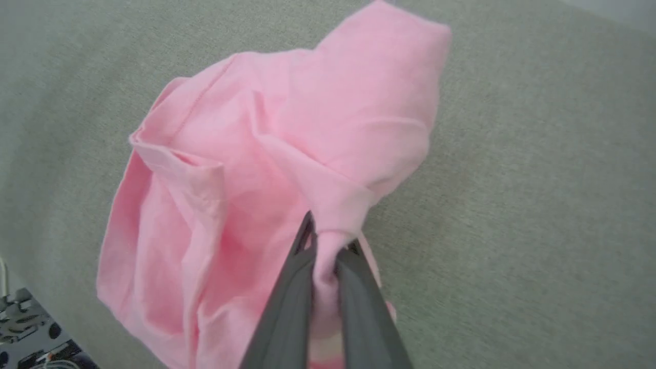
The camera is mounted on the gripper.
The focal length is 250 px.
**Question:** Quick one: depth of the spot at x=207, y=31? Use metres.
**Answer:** Around 0.22 metres.

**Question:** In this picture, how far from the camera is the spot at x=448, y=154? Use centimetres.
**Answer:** The spot at x=448, y=154 sits about 18 centimetres away.

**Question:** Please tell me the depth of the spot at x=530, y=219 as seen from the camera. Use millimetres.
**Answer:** Its depth is about 160 millimetres.

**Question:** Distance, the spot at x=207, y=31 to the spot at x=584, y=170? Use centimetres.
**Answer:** Roughly 32 centimetres in a straight line.

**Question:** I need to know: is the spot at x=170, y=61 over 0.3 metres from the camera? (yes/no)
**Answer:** No

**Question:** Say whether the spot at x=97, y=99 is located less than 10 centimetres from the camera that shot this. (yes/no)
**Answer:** No

